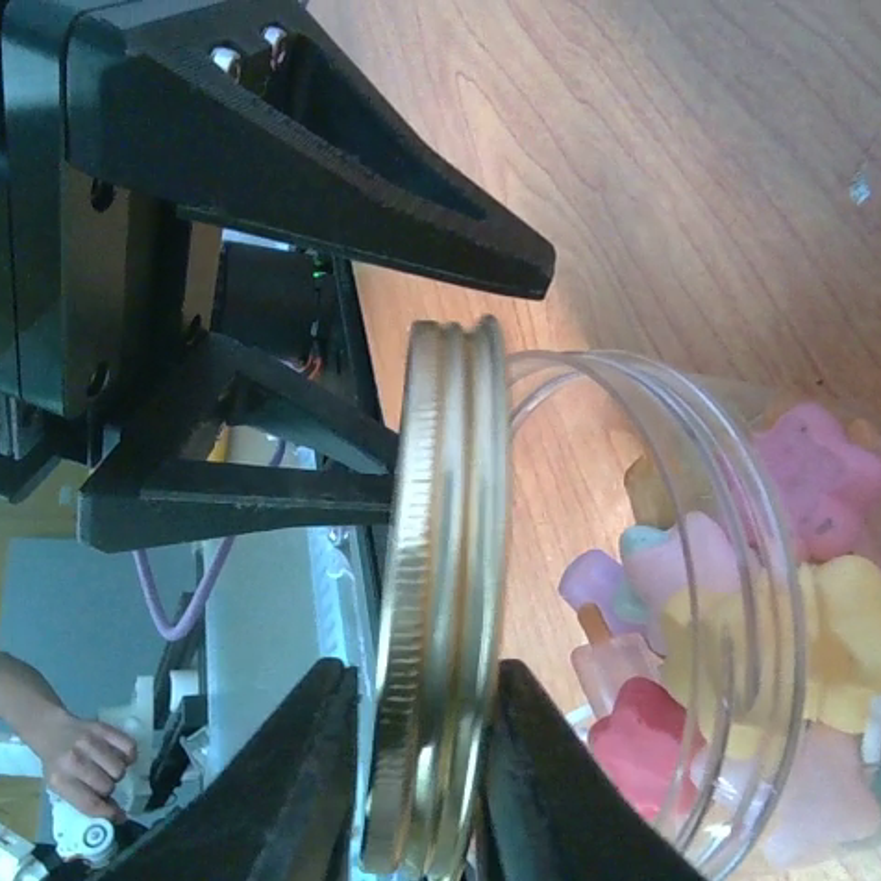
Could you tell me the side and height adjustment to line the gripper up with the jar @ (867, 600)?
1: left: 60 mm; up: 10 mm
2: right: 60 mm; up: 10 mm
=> 2
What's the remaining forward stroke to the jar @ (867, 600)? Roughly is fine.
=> 8 mm
